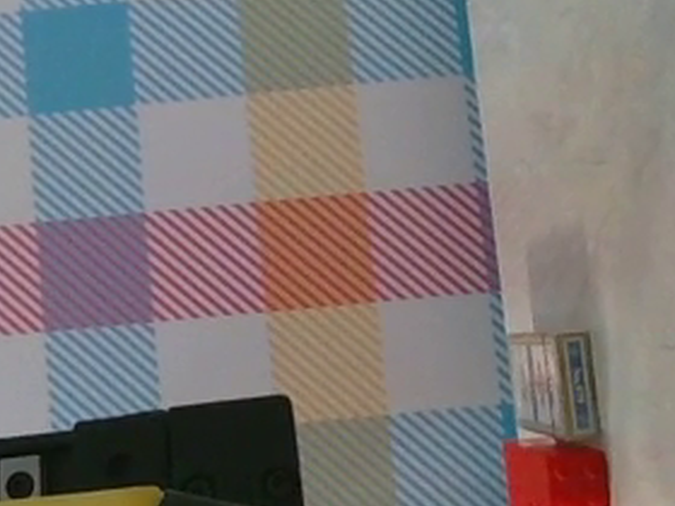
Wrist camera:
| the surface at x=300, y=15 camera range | 30.2 inches |
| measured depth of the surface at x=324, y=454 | 28.8 inches |
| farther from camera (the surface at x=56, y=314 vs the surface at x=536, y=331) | The surface at x=56, y=314 |
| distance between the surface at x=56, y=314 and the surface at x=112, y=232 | 3.1 inches |
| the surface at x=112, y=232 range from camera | 28.7 inches |
